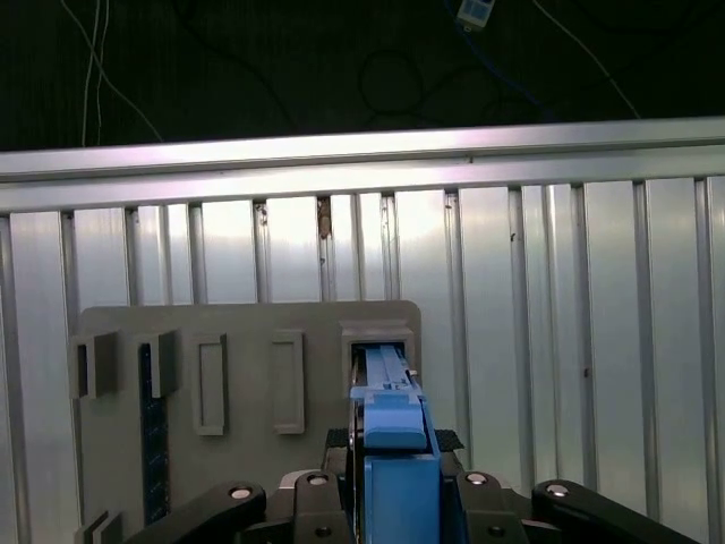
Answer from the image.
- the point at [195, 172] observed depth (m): 0.278
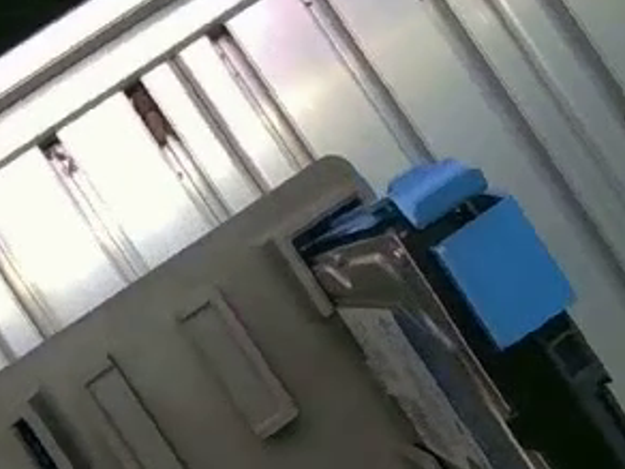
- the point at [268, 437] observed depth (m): 0.321
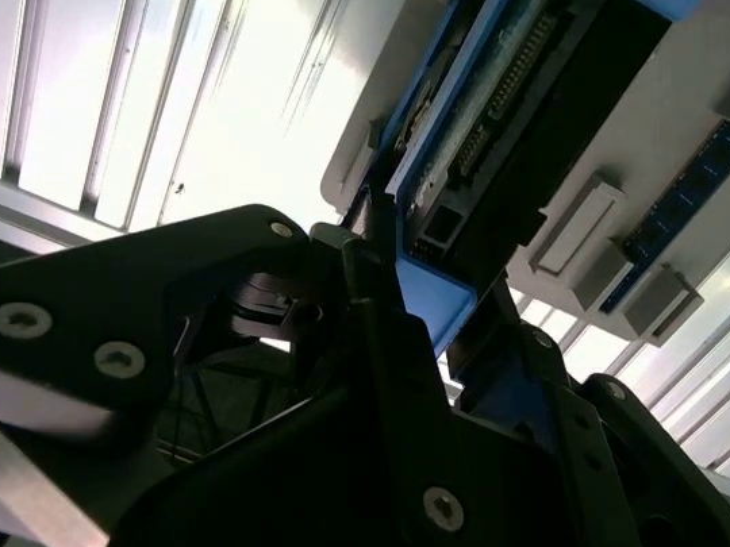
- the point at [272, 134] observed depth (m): 0.267
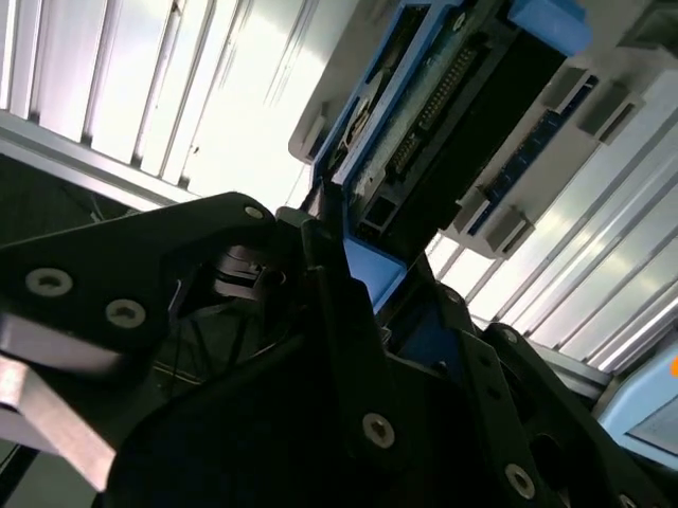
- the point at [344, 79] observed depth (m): 0.302
